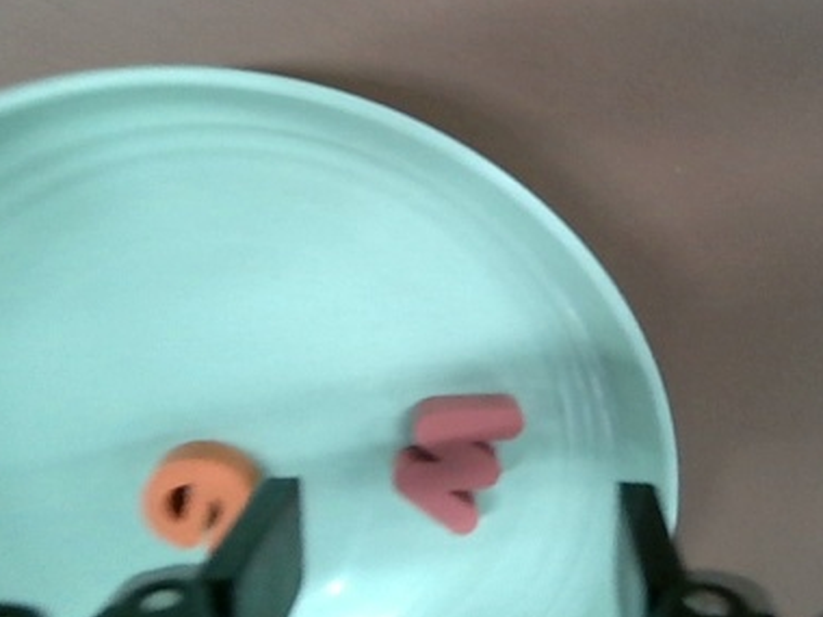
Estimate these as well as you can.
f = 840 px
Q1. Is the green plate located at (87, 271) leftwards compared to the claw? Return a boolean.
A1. True

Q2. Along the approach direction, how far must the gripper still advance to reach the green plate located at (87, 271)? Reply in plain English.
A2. Roughly 20 mm ahead of the tips.

